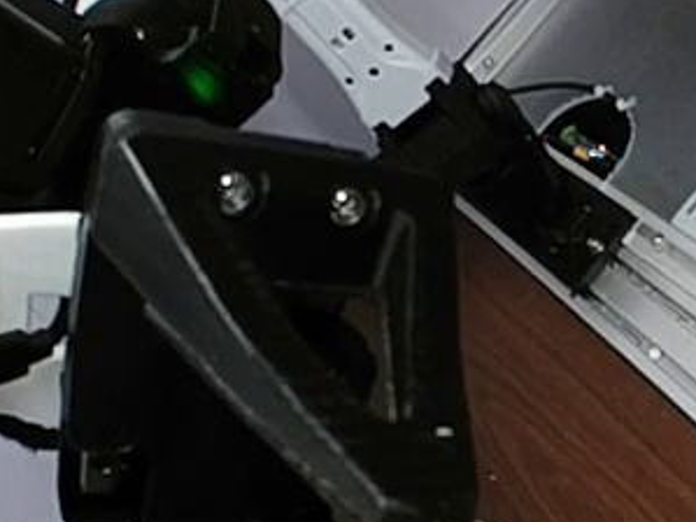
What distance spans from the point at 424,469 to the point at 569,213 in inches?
19.41

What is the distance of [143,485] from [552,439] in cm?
37.7

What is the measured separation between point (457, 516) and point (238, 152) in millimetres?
71

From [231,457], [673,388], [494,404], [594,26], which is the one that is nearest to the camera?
[231,457]

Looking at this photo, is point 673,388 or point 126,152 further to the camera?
point 673,388

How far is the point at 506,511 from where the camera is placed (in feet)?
1.615

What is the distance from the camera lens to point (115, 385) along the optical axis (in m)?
0.148

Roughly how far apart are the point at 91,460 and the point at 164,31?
0.473ft

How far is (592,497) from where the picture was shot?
45.1 cm

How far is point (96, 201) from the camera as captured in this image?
0.428ft

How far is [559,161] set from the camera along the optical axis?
61.0cm

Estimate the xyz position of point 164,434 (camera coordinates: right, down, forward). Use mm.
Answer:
(-39, 36, 160)

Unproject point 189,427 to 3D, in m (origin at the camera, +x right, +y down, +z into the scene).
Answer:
(-0.034, 0.035, 0.162)

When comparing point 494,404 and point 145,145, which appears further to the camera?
point 494,404

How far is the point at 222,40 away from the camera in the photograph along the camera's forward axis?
0.842 ft

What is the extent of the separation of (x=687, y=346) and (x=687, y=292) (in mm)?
38

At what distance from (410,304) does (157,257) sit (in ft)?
0.136

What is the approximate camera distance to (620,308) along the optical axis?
0.501m

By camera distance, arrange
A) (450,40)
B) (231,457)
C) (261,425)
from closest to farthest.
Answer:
(261,425) → (231,457) → (450,40)

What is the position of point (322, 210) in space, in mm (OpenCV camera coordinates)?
(-4, -9, 138)

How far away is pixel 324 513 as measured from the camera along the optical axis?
18.3cm

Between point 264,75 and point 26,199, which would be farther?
point 264,75

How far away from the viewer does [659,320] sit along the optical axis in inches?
18.63
